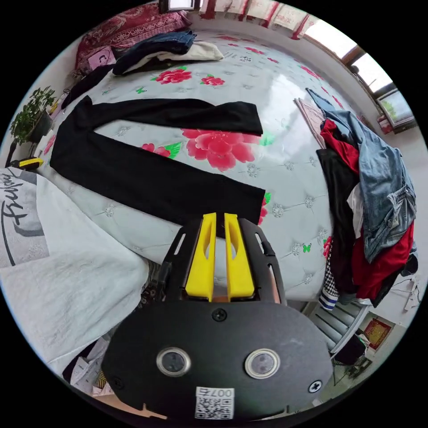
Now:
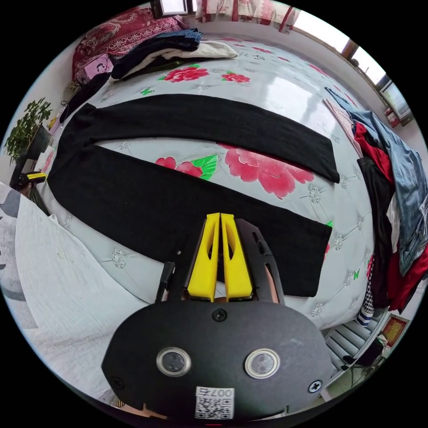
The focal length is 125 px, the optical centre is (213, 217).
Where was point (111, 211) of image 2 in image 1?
[108, 178]
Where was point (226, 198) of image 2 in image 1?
[183, 170]
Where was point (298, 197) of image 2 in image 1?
[236, 171]
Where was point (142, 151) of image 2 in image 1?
[133, 139]
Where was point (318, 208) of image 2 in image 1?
[255, 181]
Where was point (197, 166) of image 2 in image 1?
[167, 150]
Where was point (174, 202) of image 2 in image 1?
[150, 171]
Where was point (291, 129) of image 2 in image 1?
[243, 124]
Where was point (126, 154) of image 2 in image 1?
[121, 140]
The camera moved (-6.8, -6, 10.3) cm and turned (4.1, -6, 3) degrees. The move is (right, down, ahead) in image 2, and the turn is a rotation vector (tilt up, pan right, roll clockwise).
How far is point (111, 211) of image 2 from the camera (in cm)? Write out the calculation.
Same point in image 1: (108, 178)
Lens distortion: too large to triangulate
Estimated depth ~ 19.1 cm
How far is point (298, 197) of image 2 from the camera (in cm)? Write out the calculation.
Same point in image 1: (236, 171)
Lens distortion: too large to triangulate
Estimated depth ~ 19.3 cm
